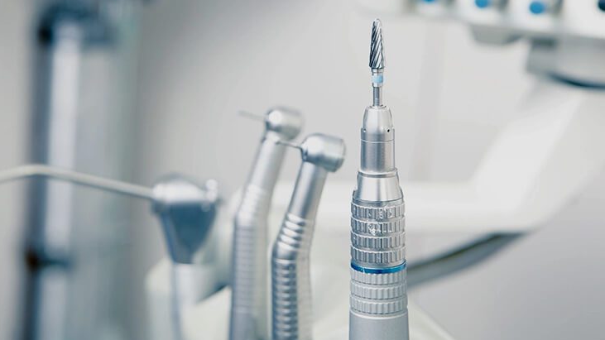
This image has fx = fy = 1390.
Operator: Depth of the knurled metal grip @ (292, 283) from the viewer?
(A) 26 cm (B) 15 cm (C) 9 cm (D) 45 cm
Robot: D
Operator: Roughly how far is the carbide bur tip @ (376, 46) from the knurled metal grip @ (292, 283) in the actual scene?
(A) 14 cm (B) 4 cm (C) 6 cm (D) 9 cm
Robot: D
